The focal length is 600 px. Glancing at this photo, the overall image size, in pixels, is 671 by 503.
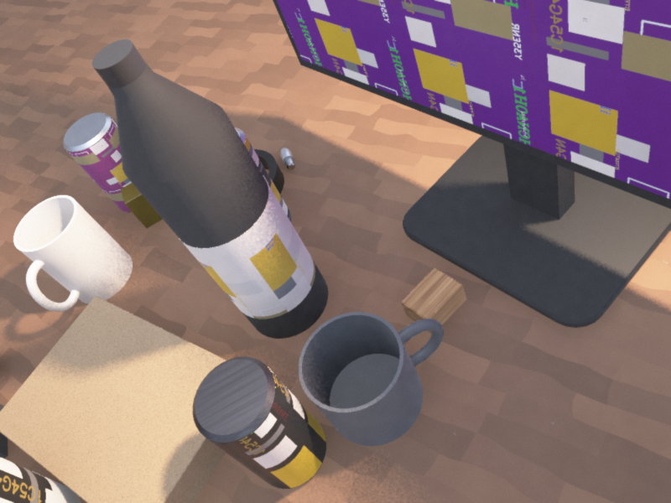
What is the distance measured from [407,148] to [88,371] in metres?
0.42

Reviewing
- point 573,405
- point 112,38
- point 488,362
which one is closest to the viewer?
point 573,405

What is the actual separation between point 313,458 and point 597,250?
309mm

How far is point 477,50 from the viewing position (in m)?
0.46

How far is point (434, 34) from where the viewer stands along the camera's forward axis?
0.48 metres

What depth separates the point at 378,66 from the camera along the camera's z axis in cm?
57.9

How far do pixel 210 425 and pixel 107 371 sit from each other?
0.22 meters

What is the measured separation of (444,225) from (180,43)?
0.66 m

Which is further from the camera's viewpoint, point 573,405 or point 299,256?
point 299,256

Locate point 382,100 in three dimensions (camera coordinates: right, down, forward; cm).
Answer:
(6.1, -19.5, 76.9)

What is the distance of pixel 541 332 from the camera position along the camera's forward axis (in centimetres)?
51.6

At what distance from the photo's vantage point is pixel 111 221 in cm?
79.8

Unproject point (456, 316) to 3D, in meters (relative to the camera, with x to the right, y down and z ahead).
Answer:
(0.112, 0.060, 0.551)

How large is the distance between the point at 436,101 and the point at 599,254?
20.1cm

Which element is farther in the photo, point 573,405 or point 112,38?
point 112,38

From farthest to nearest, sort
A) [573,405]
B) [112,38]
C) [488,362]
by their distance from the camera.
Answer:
[112,38] > [488,362] > [573,405]

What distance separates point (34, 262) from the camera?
643 millimetres

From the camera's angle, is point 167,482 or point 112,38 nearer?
point 167,482

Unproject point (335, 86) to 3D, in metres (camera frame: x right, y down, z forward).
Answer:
(-0.001, -0.226, 0.818)

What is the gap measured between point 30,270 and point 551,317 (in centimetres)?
52.8

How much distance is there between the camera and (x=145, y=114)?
403mm

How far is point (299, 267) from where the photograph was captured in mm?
547

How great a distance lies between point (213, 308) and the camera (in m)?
0.65
